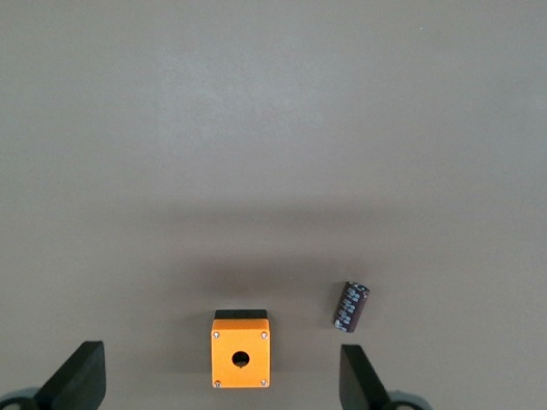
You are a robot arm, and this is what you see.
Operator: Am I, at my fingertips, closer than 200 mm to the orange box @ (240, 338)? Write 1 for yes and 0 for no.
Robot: 0
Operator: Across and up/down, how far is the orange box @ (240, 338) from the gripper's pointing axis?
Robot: left by 2 mm and down by 141 mm
